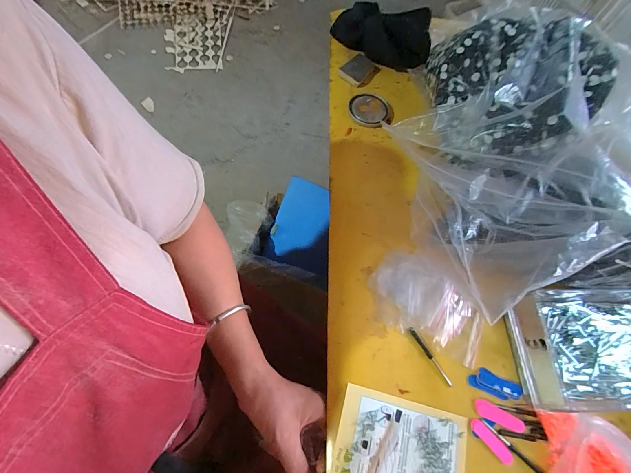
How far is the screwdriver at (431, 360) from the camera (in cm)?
35.7
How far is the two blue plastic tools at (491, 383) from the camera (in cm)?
35.2
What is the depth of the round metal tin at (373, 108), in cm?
49.5
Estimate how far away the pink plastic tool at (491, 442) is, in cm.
32.9
